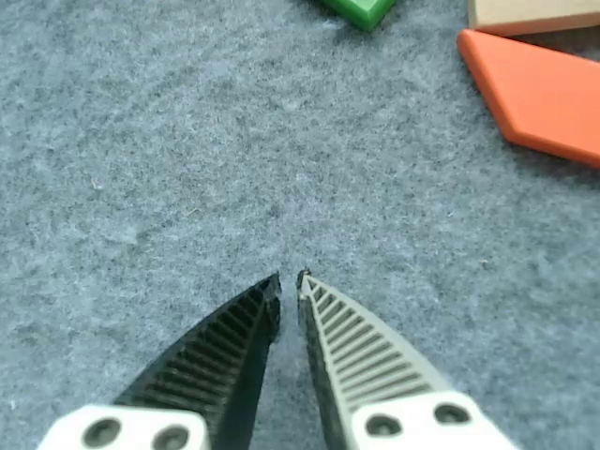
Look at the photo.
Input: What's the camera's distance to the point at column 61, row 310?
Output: 146mm
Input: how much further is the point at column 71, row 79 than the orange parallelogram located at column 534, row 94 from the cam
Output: 37mm
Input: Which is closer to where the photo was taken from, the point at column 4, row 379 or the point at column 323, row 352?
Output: The point at column 323, row 352
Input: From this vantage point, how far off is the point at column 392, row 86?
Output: 129mm
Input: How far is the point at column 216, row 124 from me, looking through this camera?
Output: 139mm
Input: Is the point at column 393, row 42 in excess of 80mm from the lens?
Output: Yes
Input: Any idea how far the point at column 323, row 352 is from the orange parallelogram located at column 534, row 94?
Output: 88mm
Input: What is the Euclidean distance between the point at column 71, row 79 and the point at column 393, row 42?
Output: 111mm
